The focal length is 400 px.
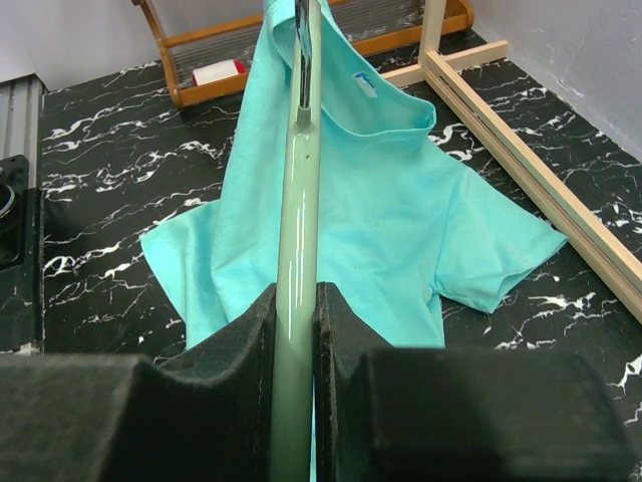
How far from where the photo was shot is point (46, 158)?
0.56m

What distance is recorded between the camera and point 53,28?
0.64 metres

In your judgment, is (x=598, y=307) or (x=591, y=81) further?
(x=591, y=81)

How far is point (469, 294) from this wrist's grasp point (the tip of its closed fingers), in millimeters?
270

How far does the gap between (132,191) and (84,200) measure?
64 mm

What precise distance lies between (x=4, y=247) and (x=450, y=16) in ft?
2.42

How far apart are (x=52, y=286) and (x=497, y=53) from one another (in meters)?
0.68

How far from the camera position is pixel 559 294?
38.5cm

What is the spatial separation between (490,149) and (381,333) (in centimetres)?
28.2

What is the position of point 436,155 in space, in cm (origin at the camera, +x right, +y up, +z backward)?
(13.9, 10.8, -47.7)

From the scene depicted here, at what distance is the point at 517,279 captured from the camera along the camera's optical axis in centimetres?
39.1

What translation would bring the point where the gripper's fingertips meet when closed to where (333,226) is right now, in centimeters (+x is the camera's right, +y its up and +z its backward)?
(2.1, 3.7, -28.8)

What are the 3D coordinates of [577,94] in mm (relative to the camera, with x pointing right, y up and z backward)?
(353, 207, -539)

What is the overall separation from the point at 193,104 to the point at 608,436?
0.65 m

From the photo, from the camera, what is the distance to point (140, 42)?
696mm

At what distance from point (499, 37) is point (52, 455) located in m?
0.75

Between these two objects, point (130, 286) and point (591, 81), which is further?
point (591, 81)

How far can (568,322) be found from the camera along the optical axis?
0.37 m

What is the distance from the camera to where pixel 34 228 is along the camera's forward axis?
48.9 cm

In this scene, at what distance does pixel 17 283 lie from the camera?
0.45 meters

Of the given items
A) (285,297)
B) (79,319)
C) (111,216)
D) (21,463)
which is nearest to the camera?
(21,463)

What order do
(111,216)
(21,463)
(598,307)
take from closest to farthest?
(21,463) < (598,307) < (111,216)

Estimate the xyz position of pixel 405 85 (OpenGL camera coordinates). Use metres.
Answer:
(0.125, 0.236, -0.584)

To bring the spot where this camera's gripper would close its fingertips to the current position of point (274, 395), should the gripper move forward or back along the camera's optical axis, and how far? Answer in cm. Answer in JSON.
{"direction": "back", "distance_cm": 4.3}

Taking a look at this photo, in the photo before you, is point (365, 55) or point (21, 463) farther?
point (365, 55)

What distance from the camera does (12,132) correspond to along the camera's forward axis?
609 millimetres

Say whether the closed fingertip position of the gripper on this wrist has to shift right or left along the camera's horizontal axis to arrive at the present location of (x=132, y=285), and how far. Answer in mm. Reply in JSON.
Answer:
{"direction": "left", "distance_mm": 199}
